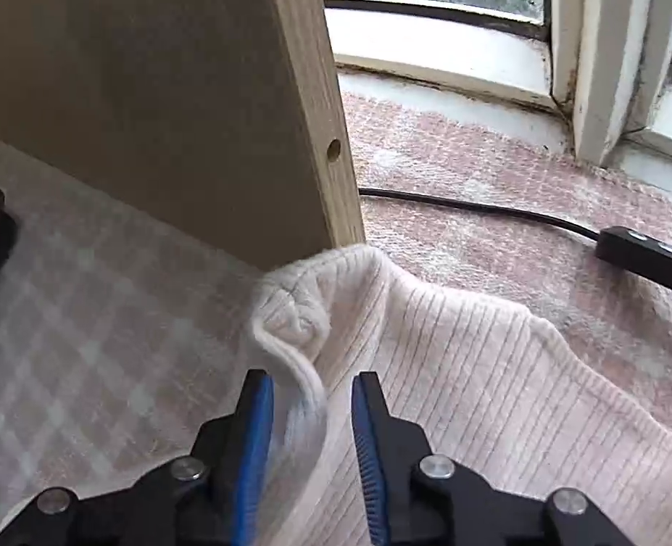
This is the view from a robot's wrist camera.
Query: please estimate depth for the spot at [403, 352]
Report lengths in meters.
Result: 0.16 m.
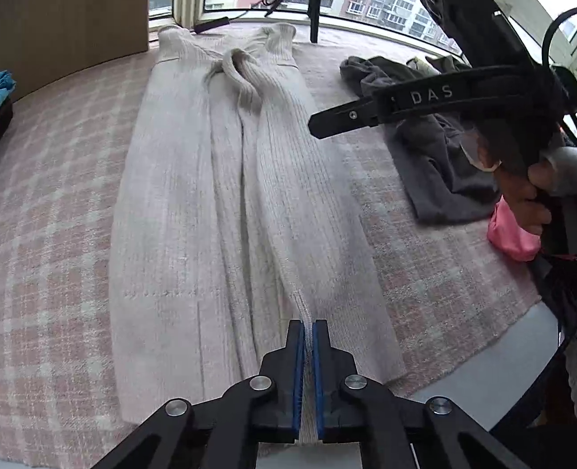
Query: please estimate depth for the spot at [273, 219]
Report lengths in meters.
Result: 0.17 m.
